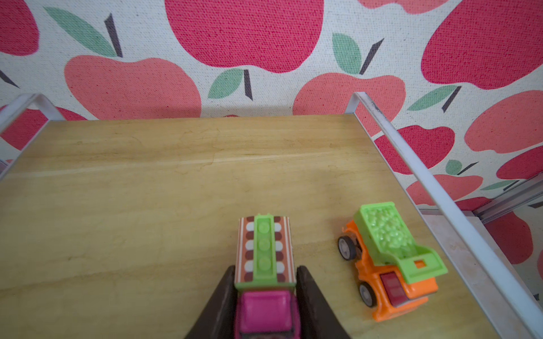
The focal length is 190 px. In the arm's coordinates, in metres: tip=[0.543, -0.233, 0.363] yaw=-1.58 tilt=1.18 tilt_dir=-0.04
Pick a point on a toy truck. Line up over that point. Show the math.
Toy truck: at (398, 267)
Going straight down, the gripper lands at: (265, 275)
Gap right in the image: about 0.058 m
Gap up in the image: about 0.000 m
Image right, in the arm's axes = (cos(yaw), sin(yaw)) = (cos(-1.58), sin(-1.58)) = (-0.009, -1.000)
Image up, in the arm's axes = (-sin(yaw), cos(yaw)) = (1.000, -0.009)
Move = gap right * image right + gap up * image up = 0.058 * (-0.009, -1.000) + 0.000 * (1.000, -0.009) = (-0.001, -0.058) m
Target = tip + move = (0.543, -0.233) + (-0.001, -0.058) = (0.542, -0.291) m
Length of the move = sqrt((-0.001)^2 + (-0.058)^2) = 0.058 m
Already lined up (within 0.02 m)? 0.058 >= 0.02, so no
